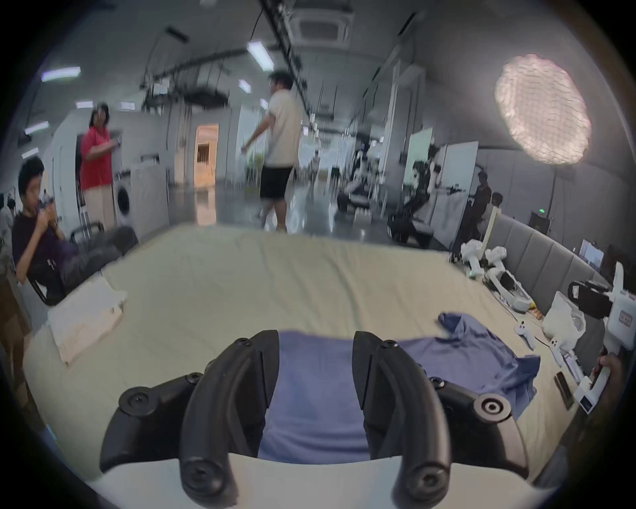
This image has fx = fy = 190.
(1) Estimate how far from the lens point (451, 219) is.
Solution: roughly 249cm
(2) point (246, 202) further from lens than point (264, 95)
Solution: no
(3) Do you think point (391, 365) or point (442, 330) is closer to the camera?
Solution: point (391, 365)
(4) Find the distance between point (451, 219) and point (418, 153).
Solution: roughly 174cm
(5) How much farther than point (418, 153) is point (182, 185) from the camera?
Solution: roughly 221cm
